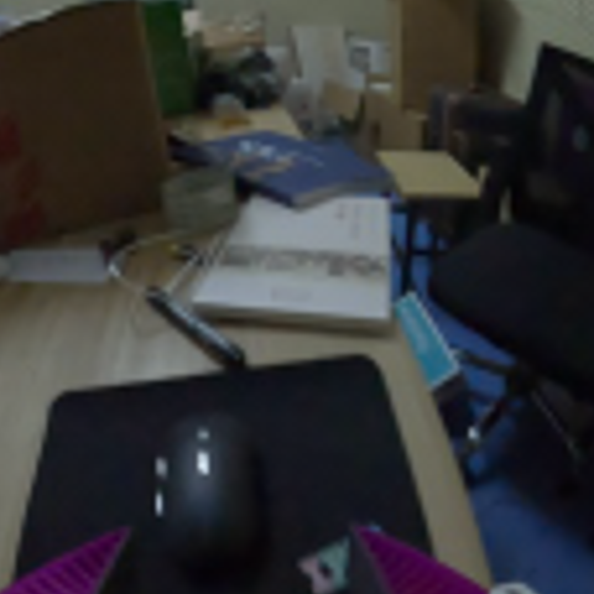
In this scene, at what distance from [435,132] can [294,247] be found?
4.905 ft

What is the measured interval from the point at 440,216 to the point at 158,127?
1.40 metres

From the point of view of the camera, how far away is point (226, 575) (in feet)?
0.71

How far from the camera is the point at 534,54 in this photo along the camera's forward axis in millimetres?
1464

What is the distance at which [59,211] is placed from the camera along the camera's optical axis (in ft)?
1.83

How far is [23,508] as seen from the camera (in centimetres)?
25.0

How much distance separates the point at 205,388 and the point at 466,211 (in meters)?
1.46

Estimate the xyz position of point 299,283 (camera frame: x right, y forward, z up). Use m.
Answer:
(0.003, 0.416, 0.012)

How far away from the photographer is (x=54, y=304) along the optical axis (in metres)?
0.45

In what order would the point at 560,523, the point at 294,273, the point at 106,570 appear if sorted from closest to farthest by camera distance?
the point at 106,570 → the point at 294,273 → the point at 560,523

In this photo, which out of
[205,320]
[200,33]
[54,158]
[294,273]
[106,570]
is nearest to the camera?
[106,570]

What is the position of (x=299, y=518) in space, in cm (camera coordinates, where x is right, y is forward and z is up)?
(0.5, 24.6, -12.9)

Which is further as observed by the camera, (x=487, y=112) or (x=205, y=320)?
(x=487, y=112)

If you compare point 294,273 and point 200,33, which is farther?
point 200,33

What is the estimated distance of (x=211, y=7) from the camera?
2.99 meters

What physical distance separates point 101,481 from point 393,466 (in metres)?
0.19

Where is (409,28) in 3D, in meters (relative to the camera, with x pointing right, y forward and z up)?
(0.527, 1.691, 1.181)

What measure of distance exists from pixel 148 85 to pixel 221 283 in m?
0.29

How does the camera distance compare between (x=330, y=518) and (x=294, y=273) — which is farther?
(x=294, y=273)

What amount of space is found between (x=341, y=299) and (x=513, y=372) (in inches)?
36.28

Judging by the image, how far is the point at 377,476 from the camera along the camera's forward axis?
0.27m

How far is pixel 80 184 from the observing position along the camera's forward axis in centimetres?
54.6

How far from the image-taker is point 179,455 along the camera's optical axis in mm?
240
